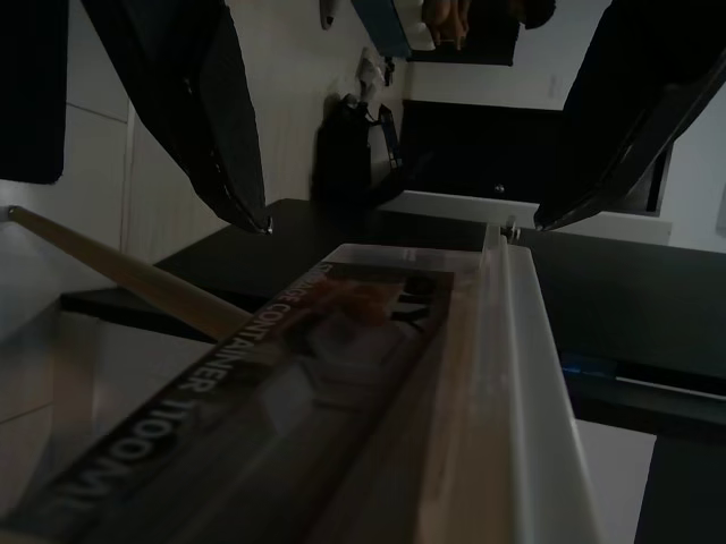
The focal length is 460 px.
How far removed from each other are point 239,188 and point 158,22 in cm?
3.3

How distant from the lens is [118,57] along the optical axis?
0.221 feet

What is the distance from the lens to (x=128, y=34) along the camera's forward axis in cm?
6.3

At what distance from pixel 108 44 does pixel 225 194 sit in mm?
31

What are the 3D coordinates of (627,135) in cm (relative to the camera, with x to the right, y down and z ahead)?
(4.4, -2.2, 7.5)

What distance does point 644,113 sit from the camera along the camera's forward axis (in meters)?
0.071

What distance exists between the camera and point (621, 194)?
88 millimetres

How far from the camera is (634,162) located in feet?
0.262

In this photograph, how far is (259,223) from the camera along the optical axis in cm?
10.5

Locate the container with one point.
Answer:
(342, 374)

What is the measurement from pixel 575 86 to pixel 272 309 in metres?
0.129

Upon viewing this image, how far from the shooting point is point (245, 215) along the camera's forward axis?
9.8cm

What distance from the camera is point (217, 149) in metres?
0.080

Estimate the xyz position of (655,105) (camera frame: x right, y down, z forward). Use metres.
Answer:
(0.044, -0.024, 0.069)
